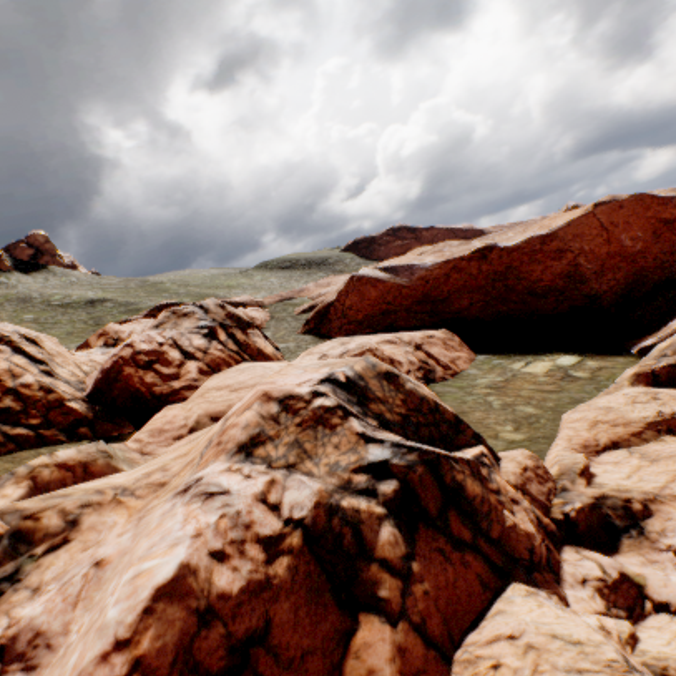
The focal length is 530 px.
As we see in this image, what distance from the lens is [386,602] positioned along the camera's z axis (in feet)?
34.8

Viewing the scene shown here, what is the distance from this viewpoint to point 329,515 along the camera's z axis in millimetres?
11581

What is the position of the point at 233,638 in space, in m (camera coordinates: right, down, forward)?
(-1.90, 5.42, 9.02)

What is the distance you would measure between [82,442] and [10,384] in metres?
5.64

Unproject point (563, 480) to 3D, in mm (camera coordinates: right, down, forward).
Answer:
(7316, 4806, 18341)

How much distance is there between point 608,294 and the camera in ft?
156

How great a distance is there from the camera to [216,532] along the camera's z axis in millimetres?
10213

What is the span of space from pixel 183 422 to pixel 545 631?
67.3 feet

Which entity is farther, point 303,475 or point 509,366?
point 509,366

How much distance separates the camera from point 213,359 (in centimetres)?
3432

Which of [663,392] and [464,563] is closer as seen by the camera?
[464,563]

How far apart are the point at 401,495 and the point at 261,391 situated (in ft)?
18.6

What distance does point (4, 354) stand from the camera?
30.0 metres

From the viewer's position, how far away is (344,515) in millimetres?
11708

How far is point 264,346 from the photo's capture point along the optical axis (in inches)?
1552

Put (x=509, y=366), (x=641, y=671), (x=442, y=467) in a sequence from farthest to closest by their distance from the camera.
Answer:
(x=509, y=366)
(x=442, y=467)
(x=641, y=671)

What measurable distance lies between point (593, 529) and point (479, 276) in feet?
105

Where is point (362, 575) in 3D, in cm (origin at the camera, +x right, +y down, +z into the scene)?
(48, 505, 1104)

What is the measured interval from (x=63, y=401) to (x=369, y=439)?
22.3 metres

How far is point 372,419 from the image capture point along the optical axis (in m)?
16.1

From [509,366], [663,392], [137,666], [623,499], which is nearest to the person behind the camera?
[137,666]

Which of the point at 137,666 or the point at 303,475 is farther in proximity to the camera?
the point at 303,475

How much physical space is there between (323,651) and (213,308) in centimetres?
3305
